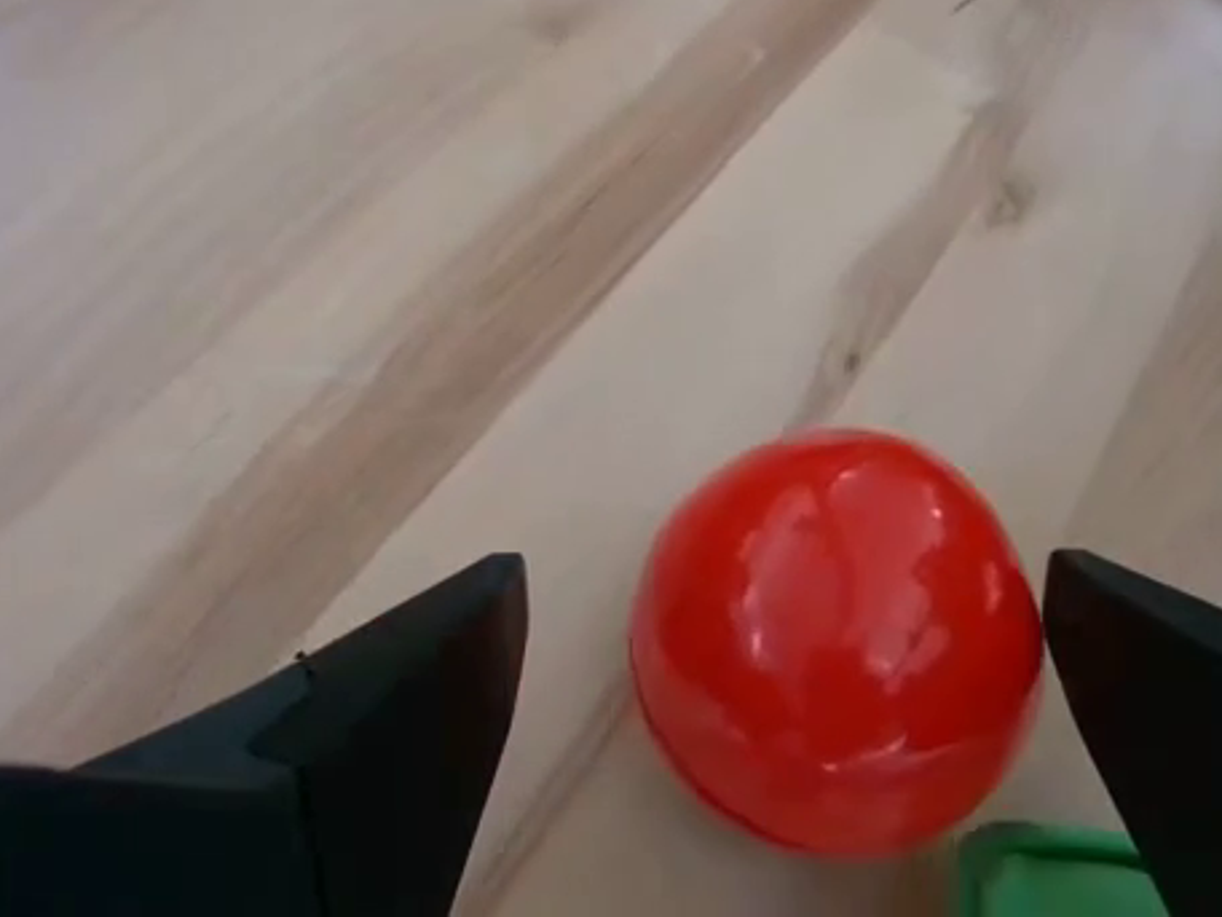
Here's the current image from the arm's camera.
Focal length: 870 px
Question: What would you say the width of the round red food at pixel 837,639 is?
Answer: The round red food at pixel 837,639: about 0.048 m.

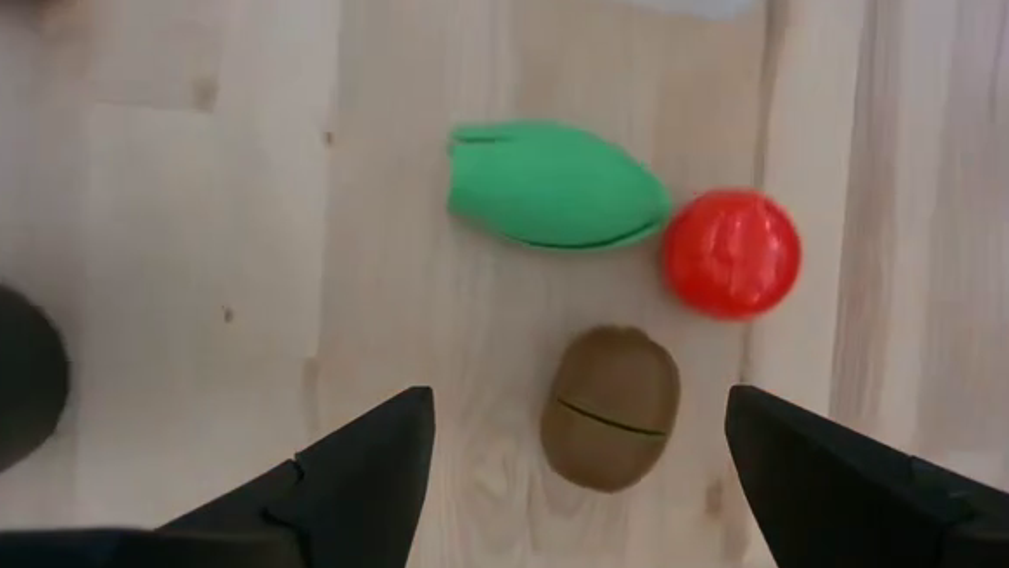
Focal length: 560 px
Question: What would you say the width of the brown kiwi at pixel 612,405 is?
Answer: The brown kiwi at pixel 612,405: about 0.049 m.

